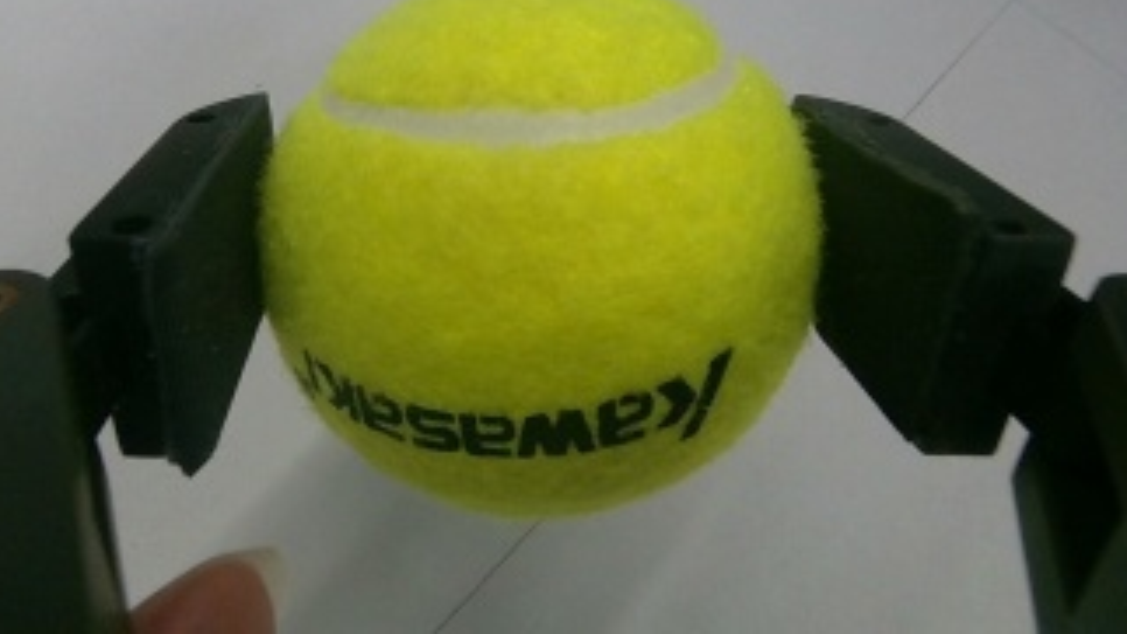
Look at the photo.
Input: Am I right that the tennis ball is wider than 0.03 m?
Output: yes
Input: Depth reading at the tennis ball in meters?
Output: Somewhere near 0.078 m.
